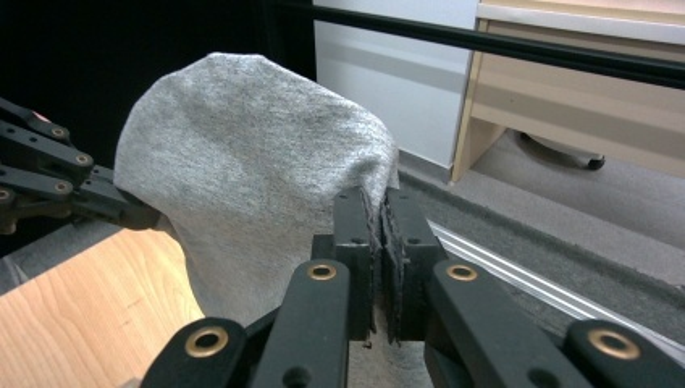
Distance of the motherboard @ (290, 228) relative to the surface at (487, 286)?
I can't spot any motherboard.
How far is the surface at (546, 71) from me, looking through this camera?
Depth: 107.7 centimeters.
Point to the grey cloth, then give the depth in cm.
(249, 170), 14.1 centimeters
